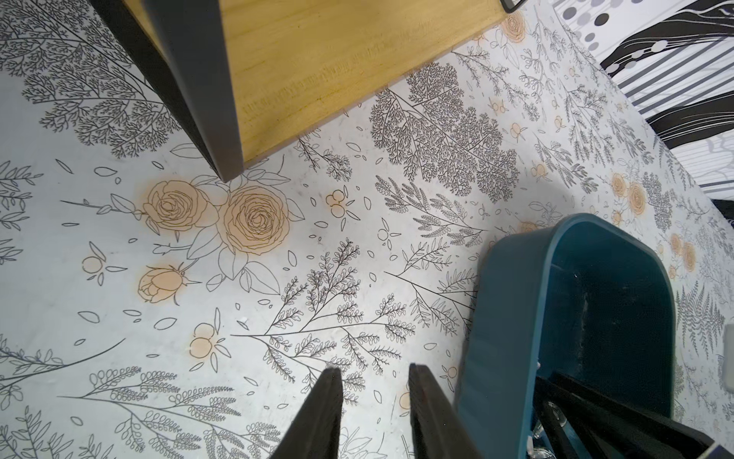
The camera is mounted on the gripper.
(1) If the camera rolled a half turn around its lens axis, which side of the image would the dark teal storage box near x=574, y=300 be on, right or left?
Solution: left
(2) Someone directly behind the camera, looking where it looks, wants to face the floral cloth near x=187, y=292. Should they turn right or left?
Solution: left
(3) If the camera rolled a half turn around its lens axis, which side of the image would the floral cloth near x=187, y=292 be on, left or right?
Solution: right
